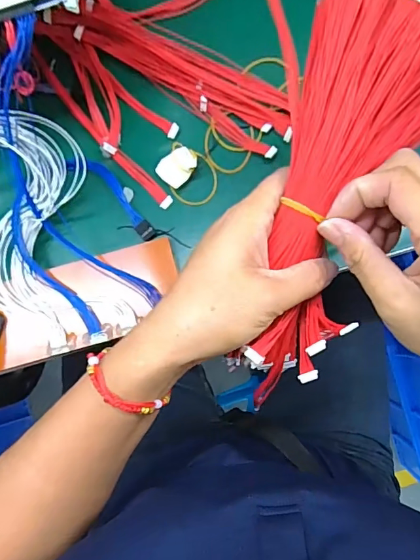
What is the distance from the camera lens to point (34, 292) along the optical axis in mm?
407

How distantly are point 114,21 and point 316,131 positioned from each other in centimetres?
25.6

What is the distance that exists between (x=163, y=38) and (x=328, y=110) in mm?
232

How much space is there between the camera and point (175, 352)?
247 mm

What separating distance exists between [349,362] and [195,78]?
0.361m

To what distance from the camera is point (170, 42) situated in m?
0.432

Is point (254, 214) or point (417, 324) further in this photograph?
point (254, 214)

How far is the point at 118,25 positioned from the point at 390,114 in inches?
10.71

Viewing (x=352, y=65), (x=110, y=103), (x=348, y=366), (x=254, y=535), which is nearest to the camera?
(x=254, y=535)

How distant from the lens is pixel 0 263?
0.415m

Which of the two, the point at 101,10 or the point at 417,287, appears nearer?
the point at 417,287

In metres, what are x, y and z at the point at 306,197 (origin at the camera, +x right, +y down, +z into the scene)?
(0.057, -0.044, 0.258)

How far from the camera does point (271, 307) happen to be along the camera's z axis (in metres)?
0.243

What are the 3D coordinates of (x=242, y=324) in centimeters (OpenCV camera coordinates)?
(1.9, 2.6, 24.1)

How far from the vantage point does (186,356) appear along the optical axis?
0.247 m

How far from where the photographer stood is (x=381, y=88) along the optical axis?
9.81 inches

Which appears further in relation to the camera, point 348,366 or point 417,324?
point 348,366

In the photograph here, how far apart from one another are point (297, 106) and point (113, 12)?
243 millimetres

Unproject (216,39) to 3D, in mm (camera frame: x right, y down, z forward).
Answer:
(12, -205, 443)

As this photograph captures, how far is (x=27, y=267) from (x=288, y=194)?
25.1 cm

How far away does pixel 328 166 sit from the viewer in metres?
0.253

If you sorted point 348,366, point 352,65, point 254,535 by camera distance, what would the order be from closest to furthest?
point 254,535 → point 352,65 → point 348,366

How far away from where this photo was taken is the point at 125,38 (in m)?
0.432
